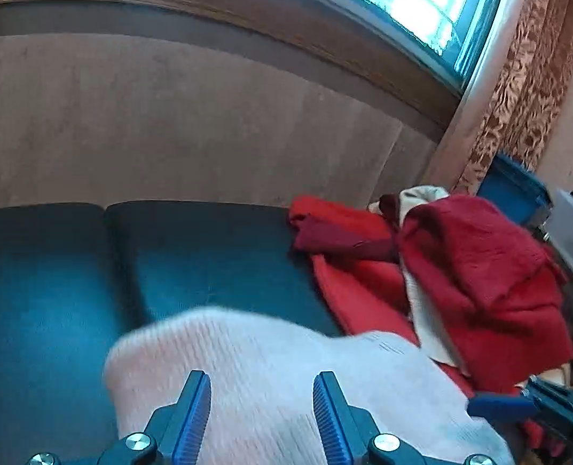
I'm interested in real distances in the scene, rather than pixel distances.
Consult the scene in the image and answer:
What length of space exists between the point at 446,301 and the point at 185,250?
1.067 feet

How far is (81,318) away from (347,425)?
11.16 inches

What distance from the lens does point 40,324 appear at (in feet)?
0.778

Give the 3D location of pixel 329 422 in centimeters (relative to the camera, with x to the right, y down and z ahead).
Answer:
(1.4, 5.5, 8.5)

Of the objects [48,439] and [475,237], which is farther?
[475,237]

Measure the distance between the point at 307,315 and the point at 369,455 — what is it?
308 millimetres

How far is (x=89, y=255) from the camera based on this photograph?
339mm

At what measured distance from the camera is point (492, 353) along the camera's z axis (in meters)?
0.324

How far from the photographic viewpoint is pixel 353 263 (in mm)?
439

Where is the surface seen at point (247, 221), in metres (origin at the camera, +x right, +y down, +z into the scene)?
(-0.060, -0.017, 0.512)

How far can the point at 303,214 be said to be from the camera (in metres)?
0.531

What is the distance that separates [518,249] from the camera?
0.379 m

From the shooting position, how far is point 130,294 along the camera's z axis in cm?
31.7

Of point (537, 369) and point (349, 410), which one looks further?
point (537, 369)

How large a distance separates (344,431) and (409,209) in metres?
0.407

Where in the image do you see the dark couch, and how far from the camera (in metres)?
[1, 304], 0.233 metres

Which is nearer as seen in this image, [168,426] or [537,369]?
[168,426]

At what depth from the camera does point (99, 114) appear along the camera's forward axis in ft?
1.684
